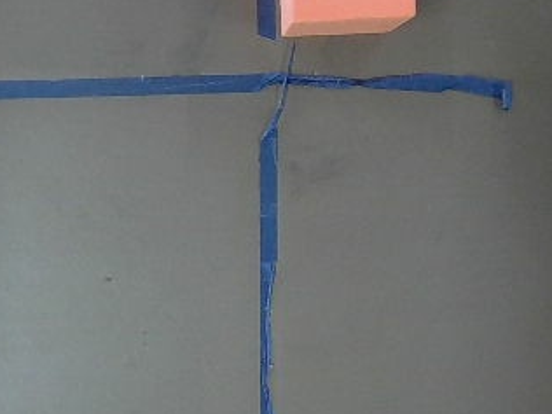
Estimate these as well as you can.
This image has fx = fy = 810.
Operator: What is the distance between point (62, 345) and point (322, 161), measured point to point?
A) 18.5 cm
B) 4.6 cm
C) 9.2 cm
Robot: A) 18.5 cm
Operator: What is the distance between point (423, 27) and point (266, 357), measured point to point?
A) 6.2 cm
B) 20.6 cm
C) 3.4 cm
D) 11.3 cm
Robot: B) 20.6 cm
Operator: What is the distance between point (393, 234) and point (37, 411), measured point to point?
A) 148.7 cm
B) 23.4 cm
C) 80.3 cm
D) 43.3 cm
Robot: B) 23.4 cm
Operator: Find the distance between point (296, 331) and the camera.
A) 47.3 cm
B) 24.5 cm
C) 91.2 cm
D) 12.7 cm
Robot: A) 47.3 cm
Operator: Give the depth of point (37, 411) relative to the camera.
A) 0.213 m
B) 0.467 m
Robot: B) 0.467 m
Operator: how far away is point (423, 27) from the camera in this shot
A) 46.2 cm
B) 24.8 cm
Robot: A) 46.2 cm
